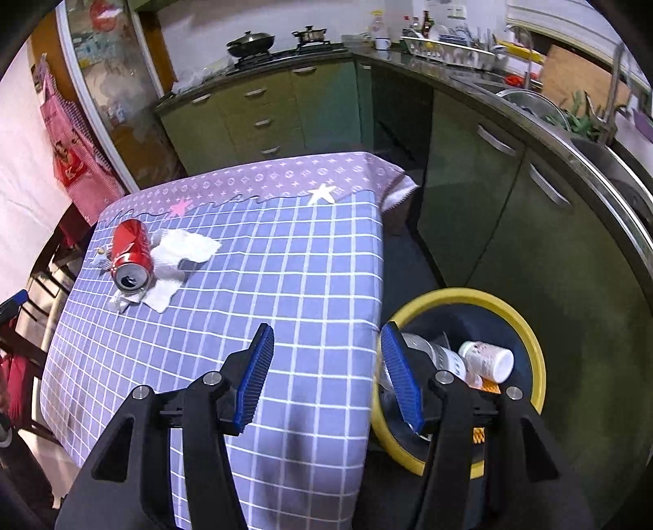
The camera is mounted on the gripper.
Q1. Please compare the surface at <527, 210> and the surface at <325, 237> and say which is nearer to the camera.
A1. the surface at <325, 237>

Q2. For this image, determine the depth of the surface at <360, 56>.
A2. 100.4 cm

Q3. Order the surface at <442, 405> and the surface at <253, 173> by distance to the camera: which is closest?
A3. the surface at <442, 405>

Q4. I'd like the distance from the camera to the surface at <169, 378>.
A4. 22.0 cm

